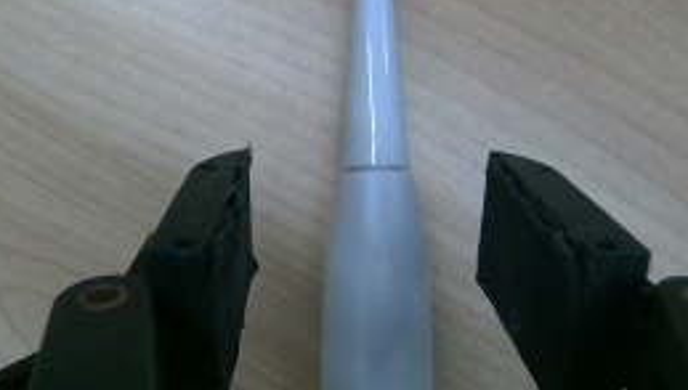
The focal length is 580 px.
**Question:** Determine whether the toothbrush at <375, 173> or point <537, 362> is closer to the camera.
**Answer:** I'd say point <537, 362>.

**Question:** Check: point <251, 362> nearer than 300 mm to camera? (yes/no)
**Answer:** Yes.

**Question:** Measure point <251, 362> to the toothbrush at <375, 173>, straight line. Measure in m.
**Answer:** Roughly 0.056 m in a straight line.

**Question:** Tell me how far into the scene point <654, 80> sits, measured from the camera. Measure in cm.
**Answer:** About 14.8 cm.

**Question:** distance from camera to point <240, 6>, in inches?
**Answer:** 5.6 in, roughly.

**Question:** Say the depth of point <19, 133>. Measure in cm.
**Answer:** 13.9 cm or so.

